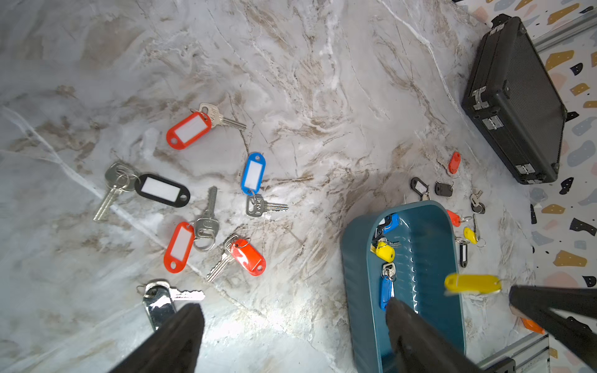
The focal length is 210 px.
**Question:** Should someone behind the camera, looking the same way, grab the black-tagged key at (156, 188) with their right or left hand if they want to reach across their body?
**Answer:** right

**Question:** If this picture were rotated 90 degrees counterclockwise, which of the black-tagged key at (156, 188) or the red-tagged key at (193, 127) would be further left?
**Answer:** the red-tagged key

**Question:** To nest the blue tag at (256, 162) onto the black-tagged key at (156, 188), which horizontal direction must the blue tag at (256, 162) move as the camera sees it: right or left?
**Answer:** left

